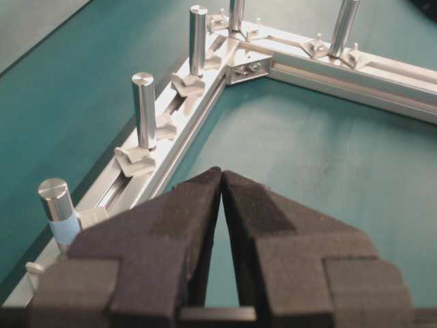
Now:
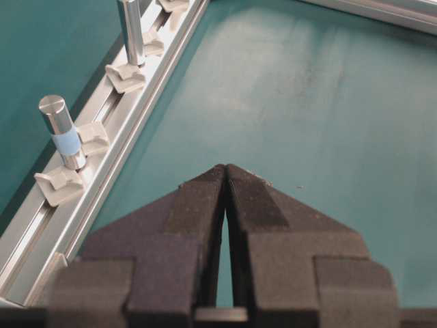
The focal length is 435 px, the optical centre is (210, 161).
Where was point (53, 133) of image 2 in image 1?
[52, 220]
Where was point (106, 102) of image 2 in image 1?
[112, 186]
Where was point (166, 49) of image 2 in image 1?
[178, 133]
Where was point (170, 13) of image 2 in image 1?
[185, 98]
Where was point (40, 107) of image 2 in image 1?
[40, 191]
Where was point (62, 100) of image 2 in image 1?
[64, 184]
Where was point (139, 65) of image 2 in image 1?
[150, 149]
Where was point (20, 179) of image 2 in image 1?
[11, 265]
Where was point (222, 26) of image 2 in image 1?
[236, 112]
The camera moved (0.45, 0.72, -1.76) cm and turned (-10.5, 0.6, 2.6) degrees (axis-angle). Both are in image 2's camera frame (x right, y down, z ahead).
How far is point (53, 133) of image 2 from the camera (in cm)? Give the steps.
In image 1: (52, 220)
Lens distortion: small
Without the rotation = (52, 220) rotated by (10.5, -0.6, -2.6) degrees = (49, 147)
Parallax in y = 147 - 133 = 14 px
Pixels from centre = 147 - 161 = -14 px
Depth = (focal length · move down - pixels from centre · move ahead) / parallax = (435 · 0.72 - (-14) · (-1.76)) / 14 = (313.2 - 24.64) / 14 = 288.56 / 14 = 20.6 cm
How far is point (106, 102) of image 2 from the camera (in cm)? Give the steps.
In image 1: (112, 186)
Lens distortion: small
Without the rotation = (112, 186) rotated by (10.5, -0.6, -2.6) degrees = (106, 111)
Parallax in y = 111 - 102 = 9 px, too small to triangulate
Depth by eye ≈ 27.5 cm
